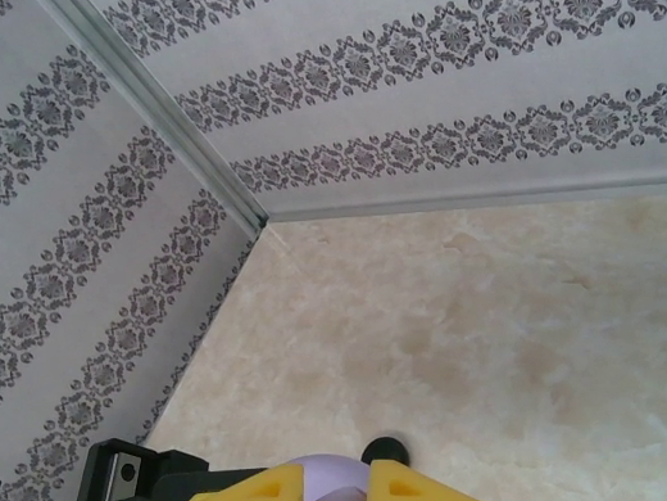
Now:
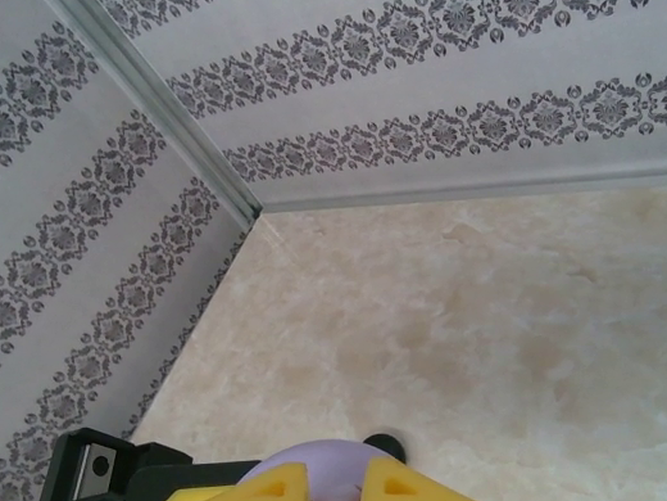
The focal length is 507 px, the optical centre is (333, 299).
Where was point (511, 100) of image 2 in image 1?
[507, 114]
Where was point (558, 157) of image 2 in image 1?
[554, 167]
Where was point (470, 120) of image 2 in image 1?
[468, 133]
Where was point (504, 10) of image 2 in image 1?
[498, 31]
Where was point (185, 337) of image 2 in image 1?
[195, 344]
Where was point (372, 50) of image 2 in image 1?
[373, 68]
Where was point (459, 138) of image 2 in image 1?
[458, 150]
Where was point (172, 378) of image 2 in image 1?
[184, 384]
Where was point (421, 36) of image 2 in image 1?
[419, 55]
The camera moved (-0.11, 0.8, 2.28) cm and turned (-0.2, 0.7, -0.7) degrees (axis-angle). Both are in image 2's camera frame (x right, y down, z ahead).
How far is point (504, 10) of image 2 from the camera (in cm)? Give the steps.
Match in image 1: (498, 31)
Lens distortion: small
Without the rotation = (498, 31) rotated by (0.2, -0.7, 0.7) degrees = (495, 32)
Parallax in y = 32 - 10 = 22 px
Pixels from centre = 32 - 299 = -267 px
Depth = (focal length × move down - pixels from centre × move ahead) / parallax = (507 × 0.8 - (-267) × 2.28) / 22 = (405.6 - (-608.76)) / 22 = 1014.36 / 22 = 46.1 cm
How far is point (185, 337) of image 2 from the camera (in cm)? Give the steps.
Match in image 1: (195, 344)
Lens distortion: small
Without the rotation = (195, 344) rotated by (0.2, -0.7, 0.7) degrees = (188, 341)
Parallax in y = 341 - 337 = 4 px, too small to triangulate
Depth by eye ≈ 81.9 cm
